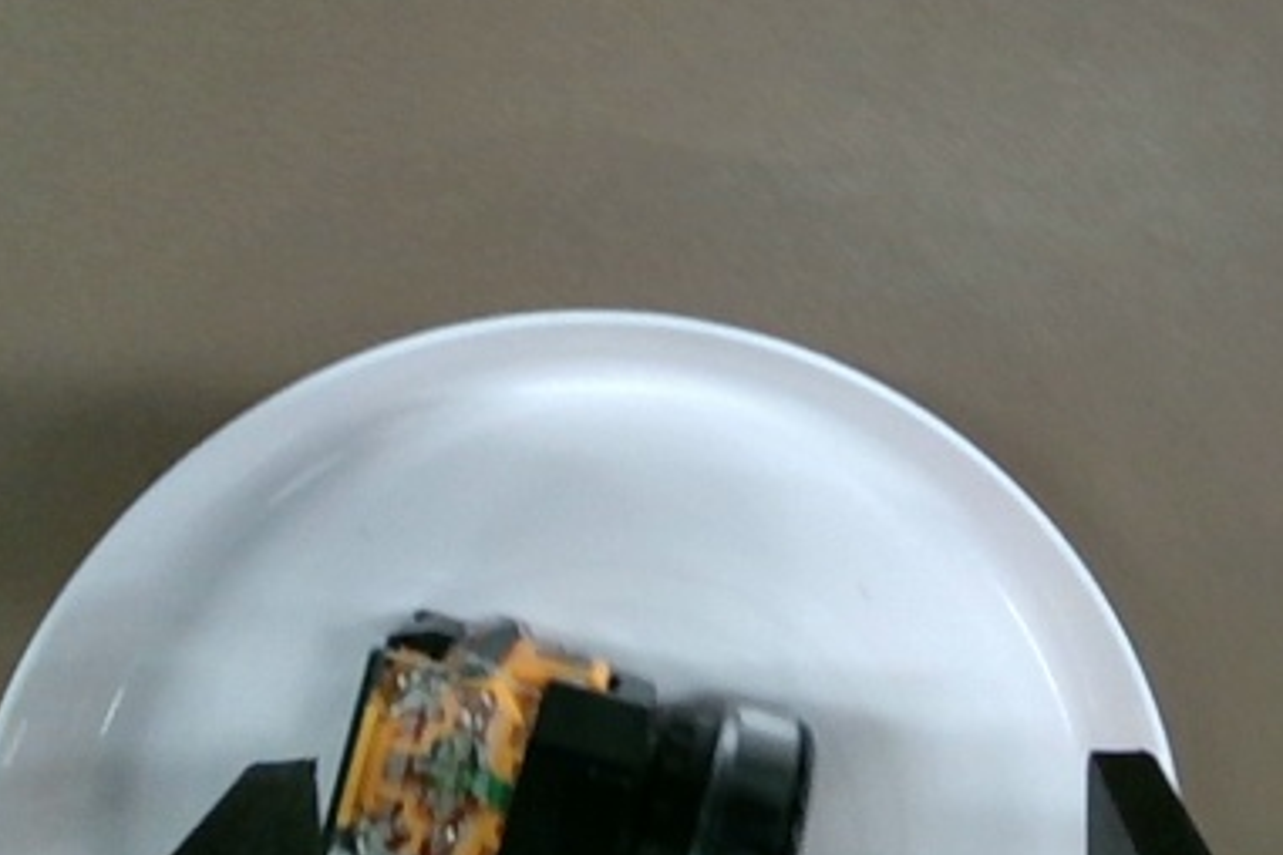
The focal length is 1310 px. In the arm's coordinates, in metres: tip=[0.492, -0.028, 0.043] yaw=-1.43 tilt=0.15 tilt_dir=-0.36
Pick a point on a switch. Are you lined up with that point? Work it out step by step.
Switch: at (560, 779)
Spot straight below the gripper: (699, 702)
Error right in the image ≈ -0.019 m
Error up in the image ≈ -0.007 m
Image right, in the arm's axes = (cos(yaw), sin(yaw)) = (cos(-1.43), sin(-1.43)) = (0.140, -0.990)
Image up, in the arm's axes = (-sin(yaw), cos(yaw)) = (0.990, 0.140)
Move = error right · image right + error up · image up = -0.019 · (0.140, -0.990) + (-0.007) · (0.990, 0.140) = (-0.010, 0.018) m
Goal = tip + move = (0.492, -0.028) + (-0.010, 0.018) = (0.482, -0.010) m
Length of the move = √((-0.010)² + 0.018²) = 0.021 m
Lined up (within 0.02 m)? 0.021 ≥ 0.02, so no
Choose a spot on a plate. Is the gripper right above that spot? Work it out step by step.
Plate: at (712, 472)
Spot straight below the gripper: (699, 702)
Error right in the image ≈ 0.003 m
Error up in the image ≈ 0.034 m
Image right, in the arm's axes = (cos(yaw), sin(yaw)) = (cos(-1.43), sin(-1.43)) = (0.140, -0.990)
Image up, in the arm's axes = (-sin(yaw), cos(yaw)) = (0.990, 0.140)
Move = error right · image right + error up · image up = 0.003 · (0.140, -0.990) + 0.034 · (0.990, 0.140) = (0.034, 0.002) m
Goal = tip + move = (0.492, -0.028) + (0.034, 0.002) = (0.526, -0.026) m
Length of the move = √(0.034² + 0.002²) = 0.034 m
Lined up (within 0.02 m)? 0.034 ≥ 0.02, so no
